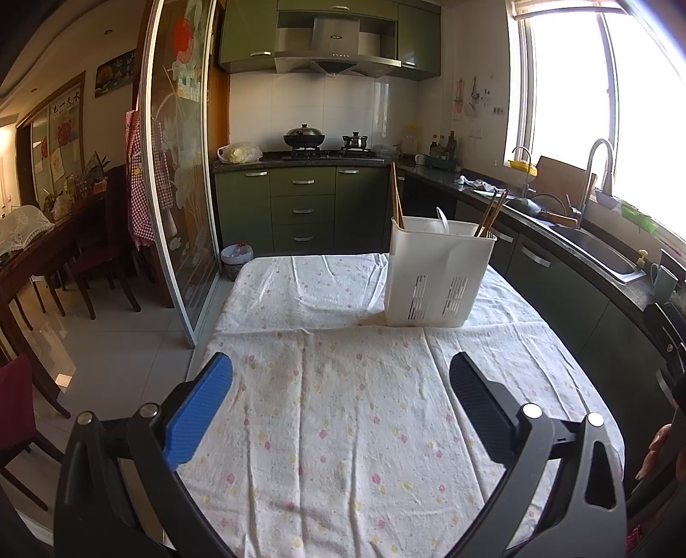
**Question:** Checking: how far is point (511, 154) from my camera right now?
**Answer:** ~128cm.

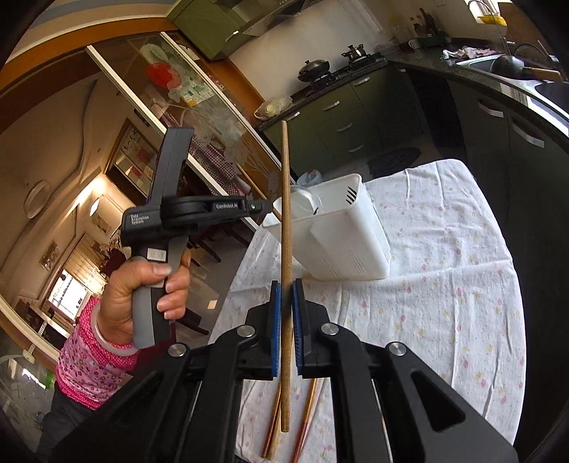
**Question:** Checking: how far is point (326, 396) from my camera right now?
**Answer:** ~24cm.

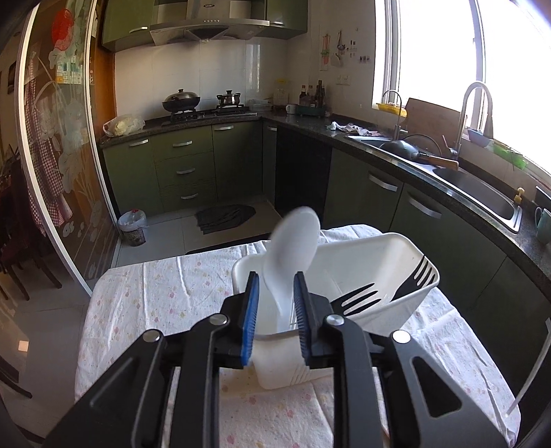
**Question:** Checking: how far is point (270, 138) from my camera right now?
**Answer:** ~151cm.

